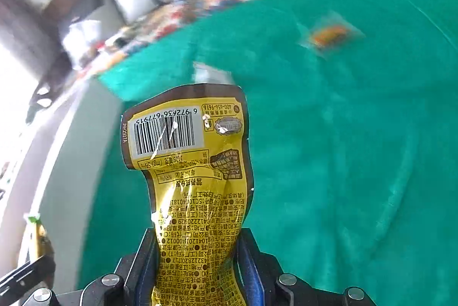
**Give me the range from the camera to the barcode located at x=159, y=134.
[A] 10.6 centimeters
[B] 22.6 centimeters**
[A]

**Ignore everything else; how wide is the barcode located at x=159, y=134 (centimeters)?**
1.6 centimeters

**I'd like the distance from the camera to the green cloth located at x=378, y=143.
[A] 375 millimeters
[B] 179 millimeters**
[B]

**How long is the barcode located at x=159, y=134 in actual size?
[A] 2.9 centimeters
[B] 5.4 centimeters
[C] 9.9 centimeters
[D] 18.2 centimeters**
[A]

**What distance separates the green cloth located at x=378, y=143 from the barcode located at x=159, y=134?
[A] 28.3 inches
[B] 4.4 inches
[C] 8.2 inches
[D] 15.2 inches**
[C]

